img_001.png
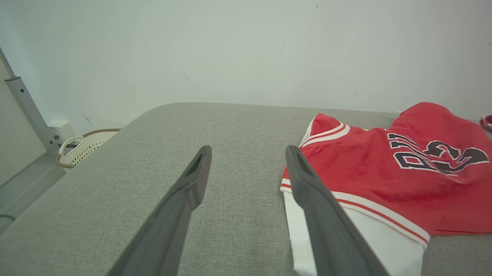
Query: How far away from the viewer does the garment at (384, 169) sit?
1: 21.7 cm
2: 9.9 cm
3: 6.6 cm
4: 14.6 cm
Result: 1: 21.7 cm
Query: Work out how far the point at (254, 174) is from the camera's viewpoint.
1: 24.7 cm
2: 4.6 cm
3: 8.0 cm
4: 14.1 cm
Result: 1: 24.7 cm
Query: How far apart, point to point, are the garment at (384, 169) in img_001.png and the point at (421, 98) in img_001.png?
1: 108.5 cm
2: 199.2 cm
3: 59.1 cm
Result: 3: 59.1 cm
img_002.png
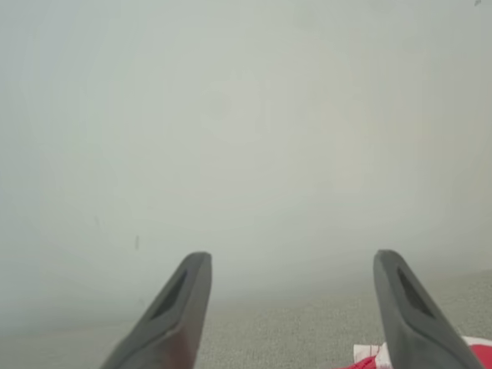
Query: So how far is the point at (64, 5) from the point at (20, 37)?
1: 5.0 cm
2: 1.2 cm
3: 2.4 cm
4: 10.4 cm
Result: 1: 5.0 cm
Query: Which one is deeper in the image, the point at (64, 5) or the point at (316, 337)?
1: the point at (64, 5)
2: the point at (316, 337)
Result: 1: the point at (64, 5)
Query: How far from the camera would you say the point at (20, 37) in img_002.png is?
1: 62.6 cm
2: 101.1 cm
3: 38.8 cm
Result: 3: 38.8 cm
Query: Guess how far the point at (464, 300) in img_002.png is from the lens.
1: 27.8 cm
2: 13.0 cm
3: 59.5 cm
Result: 1: 27.8 cm
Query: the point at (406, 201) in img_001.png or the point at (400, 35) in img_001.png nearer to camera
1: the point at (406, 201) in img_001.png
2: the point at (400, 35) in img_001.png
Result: 1: the point at (406, 201) in img_001.png
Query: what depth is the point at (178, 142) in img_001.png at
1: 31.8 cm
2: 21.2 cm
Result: 1: 31.8 cm
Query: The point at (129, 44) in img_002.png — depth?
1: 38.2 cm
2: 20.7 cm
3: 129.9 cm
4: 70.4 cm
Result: 1: 38.2 cm
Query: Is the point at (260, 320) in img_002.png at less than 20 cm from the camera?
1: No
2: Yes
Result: 1: No
